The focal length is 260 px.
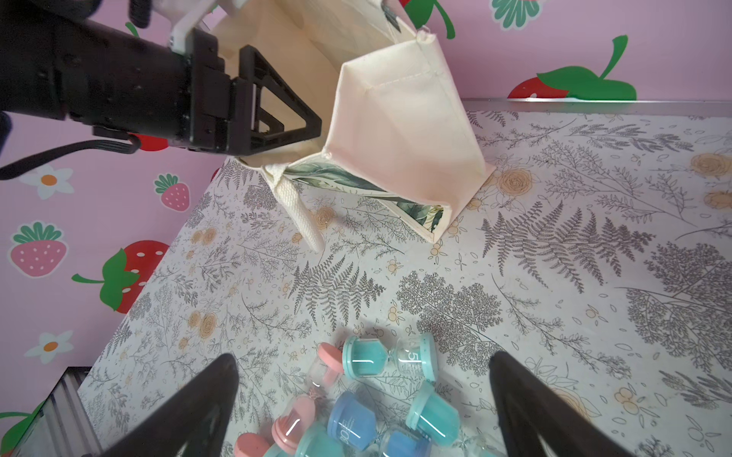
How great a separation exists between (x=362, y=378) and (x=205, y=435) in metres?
0.265

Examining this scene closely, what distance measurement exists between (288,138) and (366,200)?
9.26 inches

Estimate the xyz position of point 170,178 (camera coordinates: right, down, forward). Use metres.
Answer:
(-0.465, -0.104, 0.625)

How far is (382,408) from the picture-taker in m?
0.293

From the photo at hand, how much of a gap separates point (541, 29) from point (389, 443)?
1.580ft

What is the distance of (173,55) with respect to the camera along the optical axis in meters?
0.155

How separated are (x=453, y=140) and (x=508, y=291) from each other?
0.172 m

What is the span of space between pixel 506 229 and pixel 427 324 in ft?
0.488

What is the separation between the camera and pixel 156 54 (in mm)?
150

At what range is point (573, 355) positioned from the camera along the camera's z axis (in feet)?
0.812

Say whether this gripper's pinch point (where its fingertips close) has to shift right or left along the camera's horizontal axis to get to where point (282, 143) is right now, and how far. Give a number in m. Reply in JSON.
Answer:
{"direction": "left", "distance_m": 0.062}

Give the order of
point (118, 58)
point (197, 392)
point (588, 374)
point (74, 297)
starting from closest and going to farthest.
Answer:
point (197, 392) → point (118, 58) → point (588, 374) → point (74, 297)

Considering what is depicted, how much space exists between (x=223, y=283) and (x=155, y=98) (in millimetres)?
390

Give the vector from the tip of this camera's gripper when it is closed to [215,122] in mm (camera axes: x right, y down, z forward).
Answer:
(-95, -112, 72)

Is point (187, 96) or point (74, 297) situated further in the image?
point (74, 297)

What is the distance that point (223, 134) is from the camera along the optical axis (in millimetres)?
171

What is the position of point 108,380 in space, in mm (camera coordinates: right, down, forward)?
(-481, 278, 487)

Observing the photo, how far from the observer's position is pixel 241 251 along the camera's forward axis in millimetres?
494

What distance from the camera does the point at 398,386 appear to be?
296 millimetres

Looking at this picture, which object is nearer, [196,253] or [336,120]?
[336,120]

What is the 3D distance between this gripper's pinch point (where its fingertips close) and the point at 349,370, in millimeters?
219

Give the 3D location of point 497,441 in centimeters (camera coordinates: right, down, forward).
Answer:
(13.0, 19.4, 24.4)

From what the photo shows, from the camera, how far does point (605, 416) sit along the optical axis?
0.733 feet

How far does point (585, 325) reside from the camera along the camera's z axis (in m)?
0.254

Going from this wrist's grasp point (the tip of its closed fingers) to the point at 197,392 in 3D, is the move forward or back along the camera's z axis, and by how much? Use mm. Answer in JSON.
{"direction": "back", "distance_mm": 20}

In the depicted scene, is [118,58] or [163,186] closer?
[118,58]

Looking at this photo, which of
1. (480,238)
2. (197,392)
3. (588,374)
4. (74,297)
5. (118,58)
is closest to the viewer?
(197,392)
